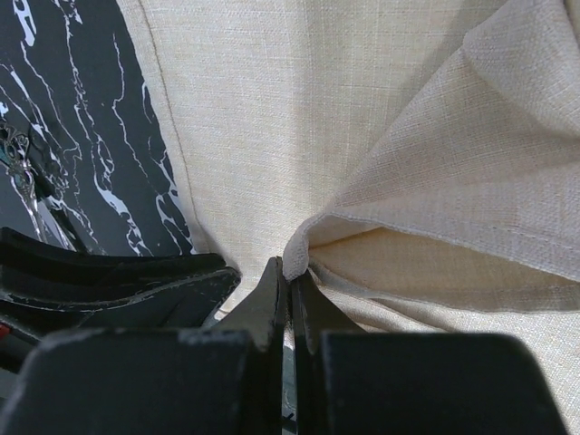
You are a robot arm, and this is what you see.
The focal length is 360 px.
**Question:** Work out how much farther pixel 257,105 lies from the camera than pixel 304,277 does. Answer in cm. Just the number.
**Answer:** 4.9

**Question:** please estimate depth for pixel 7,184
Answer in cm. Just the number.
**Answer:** 30.4

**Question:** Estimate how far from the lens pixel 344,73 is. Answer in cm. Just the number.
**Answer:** 14.4

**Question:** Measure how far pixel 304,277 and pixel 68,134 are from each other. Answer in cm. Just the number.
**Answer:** 20.9

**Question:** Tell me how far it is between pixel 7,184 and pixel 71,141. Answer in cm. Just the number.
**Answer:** 11.8

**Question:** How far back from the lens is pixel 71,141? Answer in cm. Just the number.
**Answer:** 23.9

